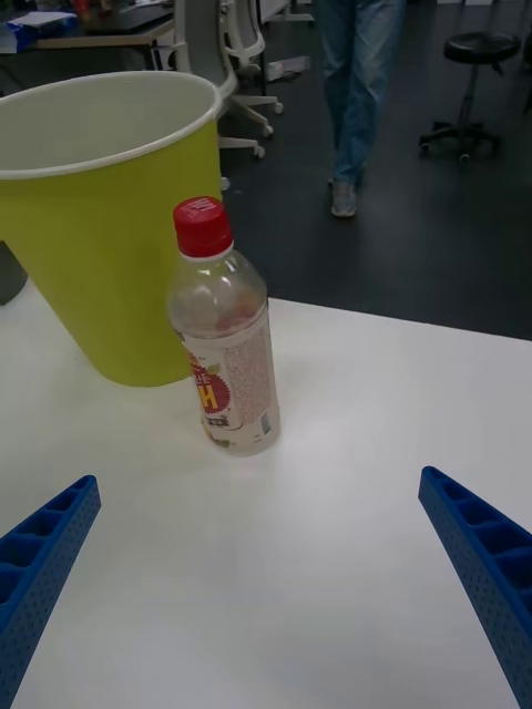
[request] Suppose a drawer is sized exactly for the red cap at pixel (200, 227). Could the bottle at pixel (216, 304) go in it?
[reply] no
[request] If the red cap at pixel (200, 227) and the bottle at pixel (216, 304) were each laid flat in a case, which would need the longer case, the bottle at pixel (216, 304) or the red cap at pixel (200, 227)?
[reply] the bottle
